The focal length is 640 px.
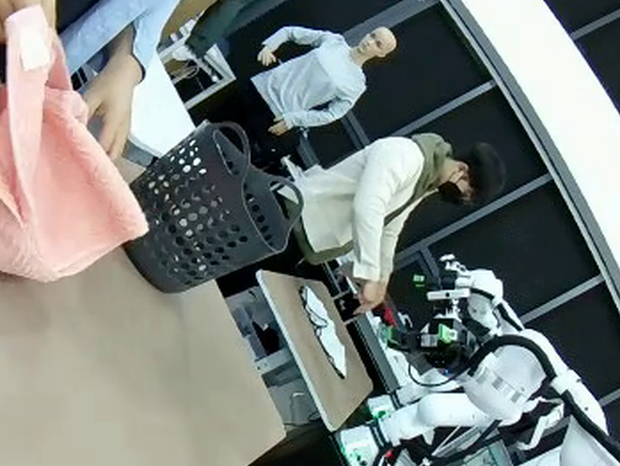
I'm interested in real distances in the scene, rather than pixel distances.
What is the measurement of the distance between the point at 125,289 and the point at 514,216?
4.451 metres

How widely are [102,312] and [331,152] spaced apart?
4.571m

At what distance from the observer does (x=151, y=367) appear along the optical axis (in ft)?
2.720

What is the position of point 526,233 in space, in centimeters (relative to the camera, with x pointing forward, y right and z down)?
(487.0, 170.1, -2.6)

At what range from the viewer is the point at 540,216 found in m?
4.854

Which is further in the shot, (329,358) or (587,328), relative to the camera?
(587,328)

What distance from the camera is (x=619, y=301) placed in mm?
4576

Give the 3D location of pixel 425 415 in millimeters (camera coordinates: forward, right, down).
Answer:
(2064, 396, 592)

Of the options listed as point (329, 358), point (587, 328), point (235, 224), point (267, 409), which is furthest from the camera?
point (587, 328)

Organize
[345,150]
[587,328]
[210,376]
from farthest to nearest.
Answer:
[345,150] > [587,328] > [210,376]

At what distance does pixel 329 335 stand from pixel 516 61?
3.113 meters

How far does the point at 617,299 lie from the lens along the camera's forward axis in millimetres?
4588

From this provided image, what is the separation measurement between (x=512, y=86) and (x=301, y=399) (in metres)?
3.513

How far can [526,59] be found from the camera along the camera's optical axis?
4.743 meters

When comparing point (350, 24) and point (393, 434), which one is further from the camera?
point (350, 24)

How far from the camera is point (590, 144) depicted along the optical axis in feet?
15.014

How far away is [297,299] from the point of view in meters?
2.504

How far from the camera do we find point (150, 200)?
927 millimetres

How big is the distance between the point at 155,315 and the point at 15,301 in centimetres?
32.9

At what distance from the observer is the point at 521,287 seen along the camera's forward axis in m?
4.855

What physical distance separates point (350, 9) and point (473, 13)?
1.033 meters

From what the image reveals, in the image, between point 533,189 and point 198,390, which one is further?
point 533,189

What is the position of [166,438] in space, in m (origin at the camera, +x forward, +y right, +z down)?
(0.766, -0.178, 0.258)
